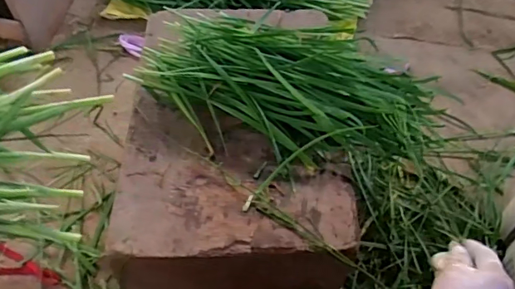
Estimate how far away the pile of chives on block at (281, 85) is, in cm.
63.5
